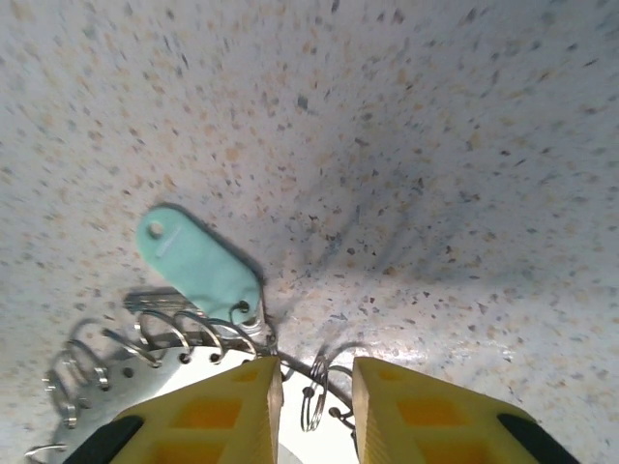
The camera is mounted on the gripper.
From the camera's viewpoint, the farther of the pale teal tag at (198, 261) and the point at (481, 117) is the pale teal tag at (198, 261).
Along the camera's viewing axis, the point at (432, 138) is 10.9 cm out.
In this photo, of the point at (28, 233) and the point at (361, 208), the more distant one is the point at (28, 233).
